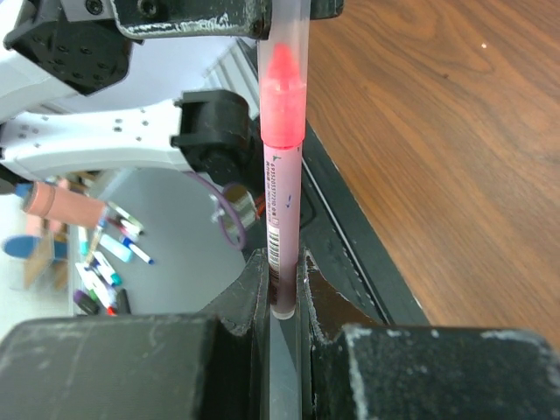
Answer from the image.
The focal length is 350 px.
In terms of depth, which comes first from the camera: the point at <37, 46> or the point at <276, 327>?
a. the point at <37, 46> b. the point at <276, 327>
a. the point at <37, 46>
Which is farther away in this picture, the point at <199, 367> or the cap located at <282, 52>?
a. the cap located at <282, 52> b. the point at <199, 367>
a. the cap located at <282, 52>
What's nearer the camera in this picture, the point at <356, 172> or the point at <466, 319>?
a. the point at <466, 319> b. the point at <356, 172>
a. the point at <466, 319>
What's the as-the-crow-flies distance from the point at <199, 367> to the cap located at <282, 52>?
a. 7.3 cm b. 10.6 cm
a. 7.3 cm
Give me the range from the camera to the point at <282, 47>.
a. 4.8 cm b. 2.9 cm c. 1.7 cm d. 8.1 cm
d. 8.1 cm
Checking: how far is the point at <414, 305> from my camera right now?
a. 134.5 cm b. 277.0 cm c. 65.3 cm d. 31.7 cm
d. 31.7 cm
